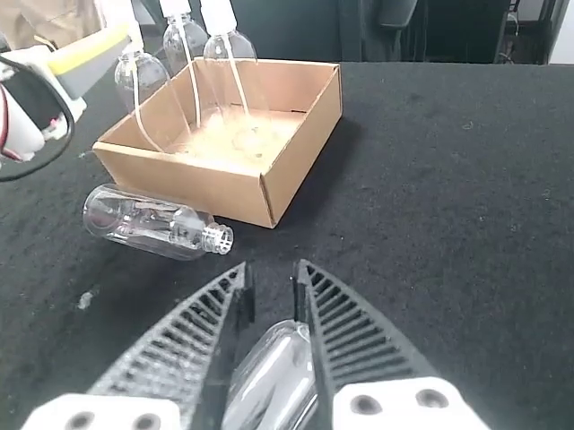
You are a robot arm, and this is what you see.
left or right: which way must the bottle at [158, 226] shift to be centred horizontally in the frame?
Answer:
right
Does the bottle at [158, 226] exceed the width that fits between gripper fingers opened to 2 centimeters?
Answer:
yes
To move the bottle at [158, 226] onto the spot where the cardboard box at [226, 184] is, which way and how far in camera left/right, up/down and forward/back?
Answer:
right 4 centimeters / up 3 centimeters / back 0 centimeters
